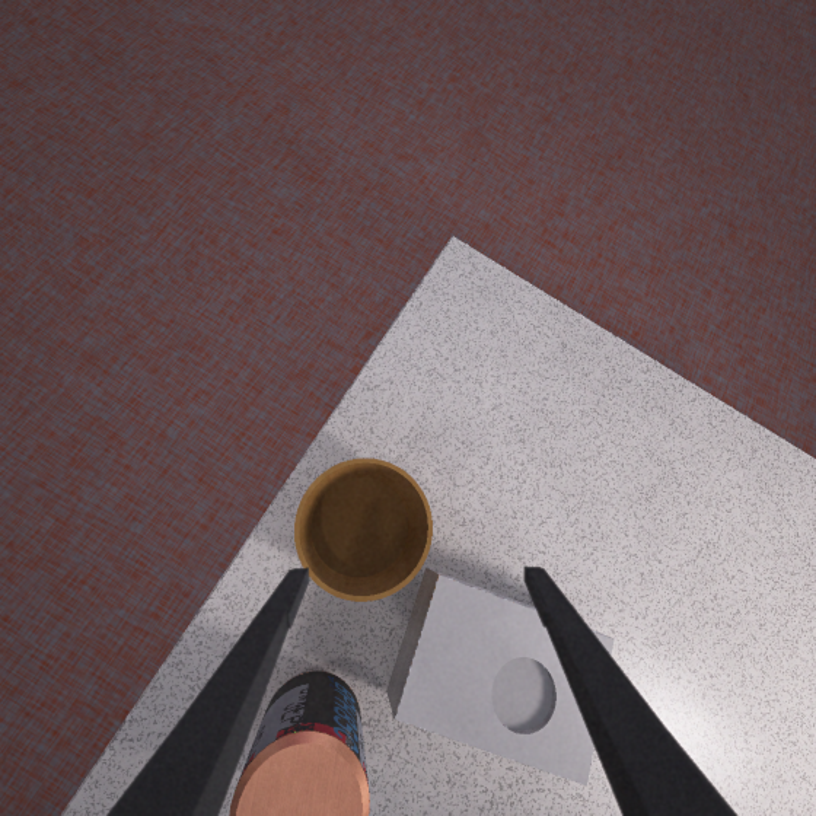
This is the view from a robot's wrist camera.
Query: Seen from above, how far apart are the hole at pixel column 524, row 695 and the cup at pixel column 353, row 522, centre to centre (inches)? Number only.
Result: 6.6
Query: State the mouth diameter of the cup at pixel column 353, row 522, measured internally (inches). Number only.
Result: 3.6
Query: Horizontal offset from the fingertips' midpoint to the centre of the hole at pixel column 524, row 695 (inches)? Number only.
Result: 6.0
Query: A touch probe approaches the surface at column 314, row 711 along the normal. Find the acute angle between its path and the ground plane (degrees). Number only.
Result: 0
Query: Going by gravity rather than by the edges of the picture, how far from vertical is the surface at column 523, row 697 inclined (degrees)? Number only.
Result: 90
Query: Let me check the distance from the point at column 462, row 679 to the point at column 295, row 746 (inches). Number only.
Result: 4.9
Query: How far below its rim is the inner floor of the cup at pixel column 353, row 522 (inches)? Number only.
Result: 2.7
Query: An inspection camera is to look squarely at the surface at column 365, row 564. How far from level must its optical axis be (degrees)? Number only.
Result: 90
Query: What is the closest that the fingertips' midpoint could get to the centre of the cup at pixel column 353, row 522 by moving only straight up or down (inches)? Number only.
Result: 0.7
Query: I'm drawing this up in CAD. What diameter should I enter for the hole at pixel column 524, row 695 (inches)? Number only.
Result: 2.0
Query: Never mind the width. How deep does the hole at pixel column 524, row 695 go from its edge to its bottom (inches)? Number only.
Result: 0.2
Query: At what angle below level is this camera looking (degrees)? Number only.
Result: 73
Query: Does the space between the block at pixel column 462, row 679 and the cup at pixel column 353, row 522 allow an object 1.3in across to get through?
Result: No.
